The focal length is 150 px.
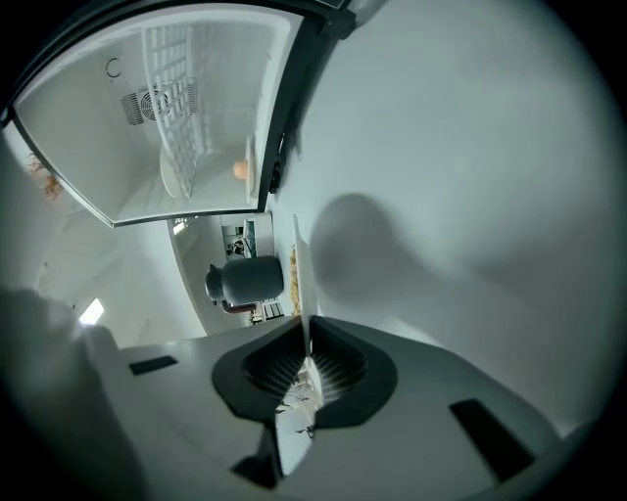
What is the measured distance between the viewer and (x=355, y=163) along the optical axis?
115 mm

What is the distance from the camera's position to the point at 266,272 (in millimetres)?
400

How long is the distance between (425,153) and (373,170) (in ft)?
0.13

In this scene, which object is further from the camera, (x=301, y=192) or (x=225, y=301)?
(x=225, y=301)

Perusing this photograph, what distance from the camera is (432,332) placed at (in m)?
0.07

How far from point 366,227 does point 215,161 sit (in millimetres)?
476

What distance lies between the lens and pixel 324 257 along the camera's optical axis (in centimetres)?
18.4

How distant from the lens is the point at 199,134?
0.950 feet

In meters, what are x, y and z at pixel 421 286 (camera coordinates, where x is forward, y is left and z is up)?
(0.077, -0.067, -0.024)

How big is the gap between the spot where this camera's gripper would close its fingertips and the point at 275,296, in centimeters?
35.5

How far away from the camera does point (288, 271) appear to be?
358 millimetres

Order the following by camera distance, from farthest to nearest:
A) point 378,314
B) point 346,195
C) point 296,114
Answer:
point 296,114 → point 346,195 → point 378,314

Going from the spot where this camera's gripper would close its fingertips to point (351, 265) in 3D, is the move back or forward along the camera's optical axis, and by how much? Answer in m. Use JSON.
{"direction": "forward", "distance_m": 0.032}

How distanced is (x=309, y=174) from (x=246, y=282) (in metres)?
0.32

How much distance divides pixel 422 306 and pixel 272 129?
0.27 m

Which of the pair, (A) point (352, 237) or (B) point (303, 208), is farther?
(B) point (303, 208)

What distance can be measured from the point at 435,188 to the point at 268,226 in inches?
18.54

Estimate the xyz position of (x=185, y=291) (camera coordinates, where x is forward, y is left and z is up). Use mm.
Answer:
(2248, 2410, -845)

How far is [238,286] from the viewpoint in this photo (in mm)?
365

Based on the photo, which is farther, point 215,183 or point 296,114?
point 215,183

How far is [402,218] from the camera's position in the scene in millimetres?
85

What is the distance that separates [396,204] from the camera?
3.43 inches

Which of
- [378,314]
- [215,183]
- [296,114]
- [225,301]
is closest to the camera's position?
[378,314]

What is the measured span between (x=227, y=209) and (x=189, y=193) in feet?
0.37

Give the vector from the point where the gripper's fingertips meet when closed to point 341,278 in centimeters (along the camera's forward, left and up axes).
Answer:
(4.9, -3.9, 1.9)

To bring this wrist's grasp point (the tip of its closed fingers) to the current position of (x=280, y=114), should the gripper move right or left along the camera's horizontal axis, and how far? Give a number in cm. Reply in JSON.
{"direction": "left", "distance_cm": 3.7}

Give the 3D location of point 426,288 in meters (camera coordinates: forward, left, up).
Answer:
(0.074, -0.069, -0.025)
